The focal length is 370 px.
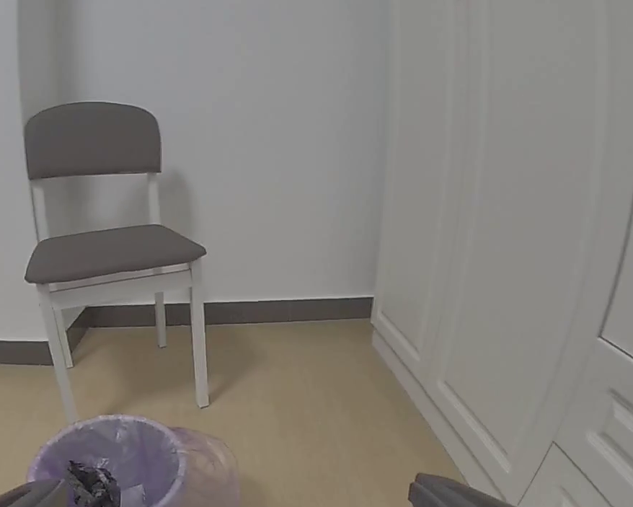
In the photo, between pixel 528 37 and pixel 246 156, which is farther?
pixel 246 156

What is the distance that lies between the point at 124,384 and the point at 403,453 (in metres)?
0.783

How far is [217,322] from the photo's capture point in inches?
53.58

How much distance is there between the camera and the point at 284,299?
140.7cm

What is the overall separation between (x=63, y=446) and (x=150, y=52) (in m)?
1.167

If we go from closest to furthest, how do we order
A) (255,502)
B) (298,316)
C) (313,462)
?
1. (255,502)
2. (313,462)
3. (298,316)

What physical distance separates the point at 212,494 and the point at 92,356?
2.804ft

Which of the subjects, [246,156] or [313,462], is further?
[246,156]

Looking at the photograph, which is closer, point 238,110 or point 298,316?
point 238,110

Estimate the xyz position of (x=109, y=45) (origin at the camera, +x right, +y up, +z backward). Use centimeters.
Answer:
(-63.9, 70.7, -103.1)

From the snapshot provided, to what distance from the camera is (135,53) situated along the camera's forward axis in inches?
41.77

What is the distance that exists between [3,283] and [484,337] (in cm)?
128.0

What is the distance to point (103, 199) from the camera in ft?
3.762

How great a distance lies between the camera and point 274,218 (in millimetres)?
1319

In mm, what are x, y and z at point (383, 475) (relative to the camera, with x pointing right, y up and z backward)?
(165, -474, -738)

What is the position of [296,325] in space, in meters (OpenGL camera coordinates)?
(-0.072, -0.273, -1.411)

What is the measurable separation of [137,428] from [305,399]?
0.548 m

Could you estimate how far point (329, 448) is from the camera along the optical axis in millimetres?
805

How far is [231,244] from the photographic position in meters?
1.306

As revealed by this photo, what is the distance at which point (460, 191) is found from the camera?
799 millimetres

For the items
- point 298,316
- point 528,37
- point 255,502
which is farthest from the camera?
point 298,316

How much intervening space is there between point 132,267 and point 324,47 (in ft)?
3.221

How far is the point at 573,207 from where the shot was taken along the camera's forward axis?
519 mm
